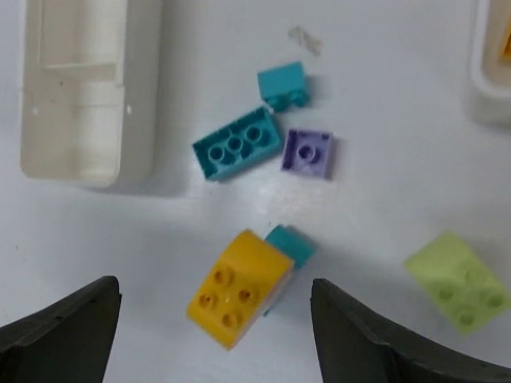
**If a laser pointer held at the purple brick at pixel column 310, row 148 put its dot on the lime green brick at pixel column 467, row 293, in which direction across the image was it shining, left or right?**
Right

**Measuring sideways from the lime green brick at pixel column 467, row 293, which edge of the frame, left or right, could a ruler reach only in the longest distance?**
Left

